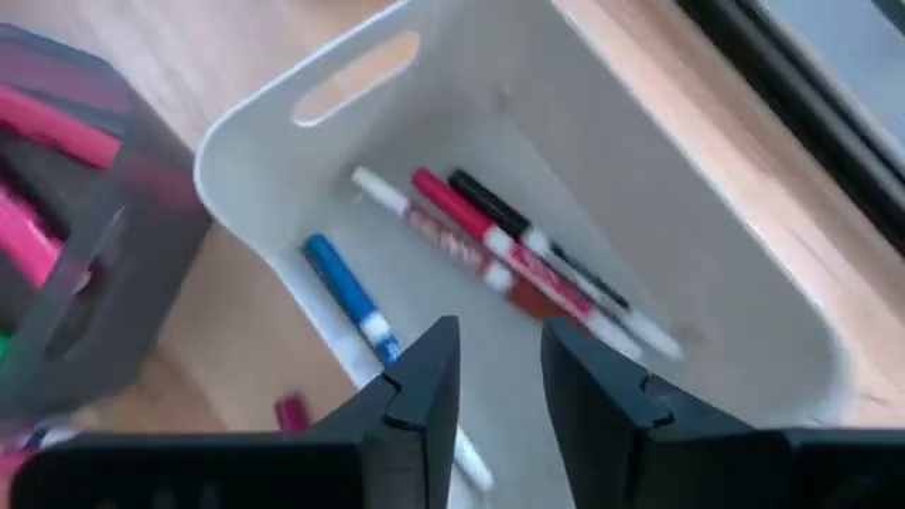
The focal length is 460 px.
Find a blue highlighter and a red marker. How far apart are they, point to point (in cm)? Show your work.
Blue highlighter: at (328, 263), depth: about 19.4 cm
Red marker: at (514, 253), depth: about 20.6 cm
Offset across the image: about 8.0 cm
Depth offset = 20.6 - 19.4 = 1.2 cm
Straight-line distance = sqrt(offset across the image^2 + depth offset^2) = sqrt(8.0^2 + 1.2^2) = 8.1 cm
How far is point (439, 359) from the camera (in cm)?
8.0
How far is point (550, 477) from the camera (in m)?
0.196
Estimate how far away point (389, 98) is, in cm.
18.8
